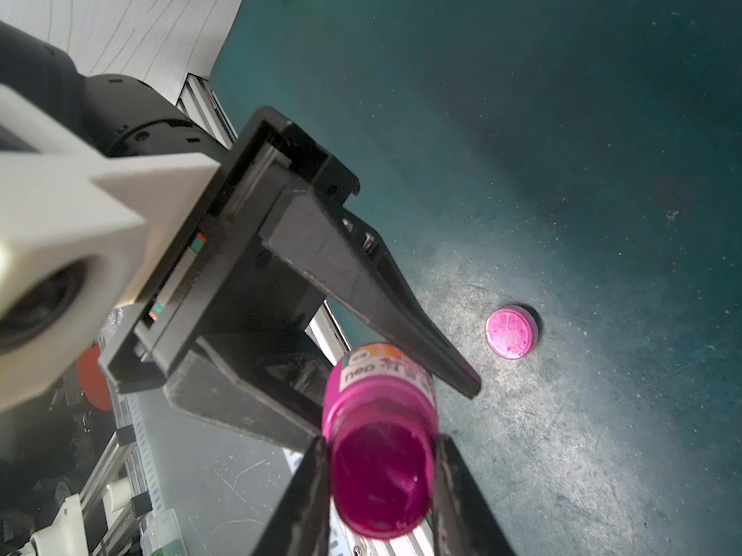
- Would you mind estimating how wide the round magenta lid is? Roughly is fine.
- 4 cm
- At what distance from the camera does the round magenta lid appear? Roughly is fine.
- 26 cm
